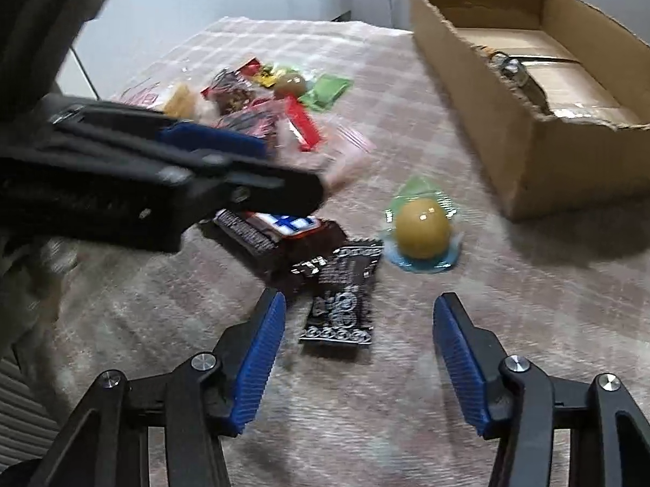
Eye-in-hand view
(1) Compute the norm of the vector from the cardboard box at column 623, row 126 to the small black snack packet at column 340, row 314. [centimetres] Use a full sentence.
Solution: The distance from the cardboard box at column 623, row 126 to the small black snack packet at column 340, row 314 is 13.8 centimetres.
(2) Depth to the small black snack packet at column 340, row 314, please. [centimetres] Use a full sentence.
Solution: Along the camera's viewing axis, the small black snack packet at column 340, row 314 is 12.4 centimetres out.
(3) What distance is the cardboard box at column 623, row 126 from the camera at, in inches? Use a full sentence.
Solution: In this image, the depth of the cardboard box at column 623, row 126 is roughly 3.9 inches.
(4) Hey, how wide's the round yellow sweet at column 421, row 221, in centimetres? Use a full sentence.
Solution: Side to side, the width of the round yellow sweet at column 421, row 221 is about 2.4 centimetres.
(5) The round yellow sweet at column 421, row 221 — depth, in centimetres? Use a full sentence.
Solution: Looking through the camera, the round yellow sweet at column 421, row 221 is about 14.1 centimetres away.
